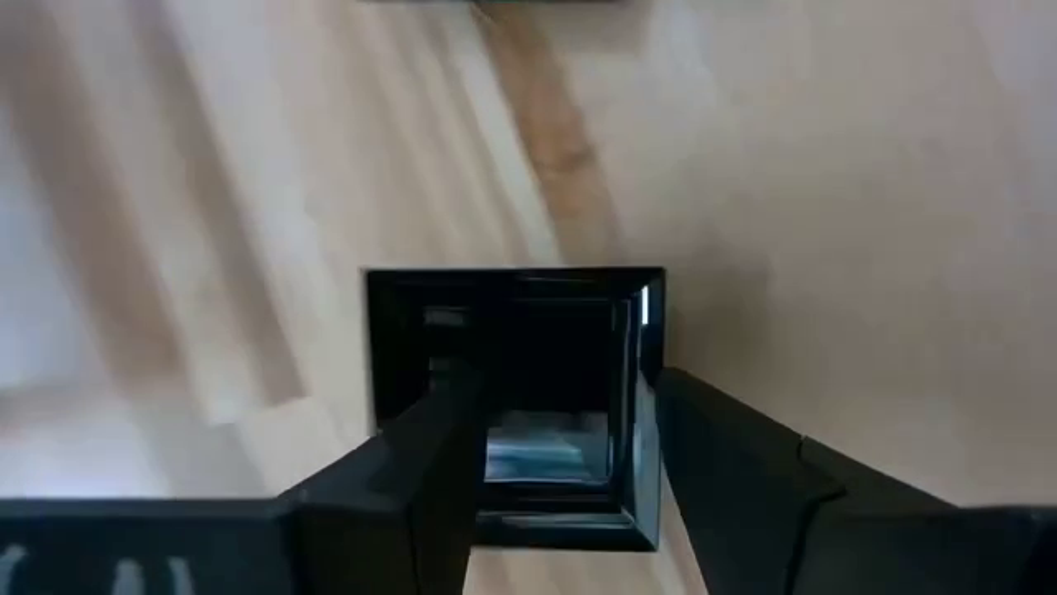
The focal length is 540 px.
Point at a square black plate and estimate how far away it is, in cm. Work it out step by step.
Position in the image: (552, 331)
Endpoints: (515, 270), (515, 546)
Span in pixels = 546 - 270 = 276 px
True span ≈ 6.2 cm
Distance = focal length × true span / span in pixels = 540 × 6.2 / 276 = 12.1 cm
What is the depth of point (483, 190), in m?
0.134
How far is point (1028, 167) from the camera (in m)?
0.097
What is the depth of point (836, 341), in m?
0.112
